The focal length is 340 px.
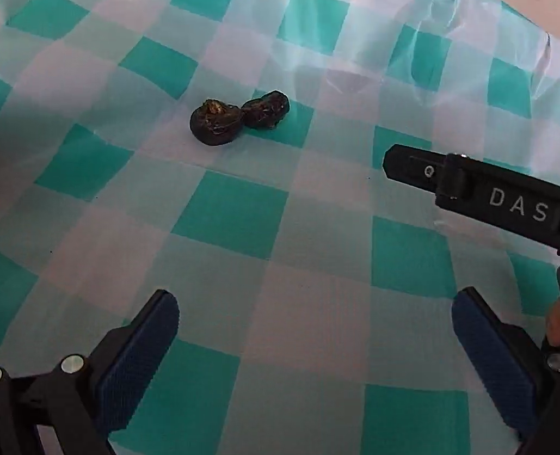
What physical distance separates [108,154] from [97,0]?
150 millimetres

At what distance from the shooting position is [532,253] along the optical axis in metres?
0.215

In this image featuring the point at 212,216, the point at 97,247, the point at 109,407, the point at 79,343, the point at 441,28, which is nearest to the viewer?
the point at 109,407

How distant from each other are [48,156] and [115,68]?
0.256 feet

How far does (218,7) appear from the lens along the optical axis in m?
0.266

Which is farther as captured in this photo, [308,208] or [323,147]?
[323,147]

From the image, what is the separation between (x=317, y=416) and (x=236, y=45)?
0.290 meters

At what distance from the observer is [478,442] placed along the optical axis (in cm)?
11.7

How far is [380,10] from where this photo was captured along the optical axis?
254mm

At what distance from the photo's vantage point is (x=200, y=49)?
26.2 cm

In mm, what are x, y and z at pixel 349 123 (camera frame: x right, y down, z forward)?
(61, -91, 282)

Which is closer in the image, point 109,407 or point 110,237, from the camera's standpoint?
point 109,407

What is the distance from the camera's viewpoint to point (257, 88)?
10.94 inches

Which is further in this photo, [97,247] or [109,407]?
[97,247]

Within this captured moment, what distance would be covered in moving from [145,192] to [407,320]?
0.552 ft

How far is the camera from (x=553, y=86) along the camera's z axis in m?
0.249

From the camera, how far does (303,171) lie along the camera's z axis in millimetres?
234

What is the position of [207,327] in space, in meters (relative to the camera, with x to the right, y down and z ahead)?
(-0.034, 0.046, 0.147)

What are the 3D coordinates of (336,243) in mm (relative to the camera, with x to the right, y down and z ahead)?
(33, 9, 194)

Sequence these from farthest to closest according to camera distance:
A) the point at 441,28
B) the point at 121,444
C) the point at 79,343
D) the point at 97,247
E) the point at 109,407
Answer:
the point at 441,28, the point at 97,247, the point at 79,343, the point at 121,444, the point at 109,407

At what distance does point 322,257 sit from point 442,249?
8.5cm

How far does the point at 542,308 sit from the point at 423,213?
11.5cm

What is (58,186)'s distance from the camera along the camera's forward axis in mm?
183
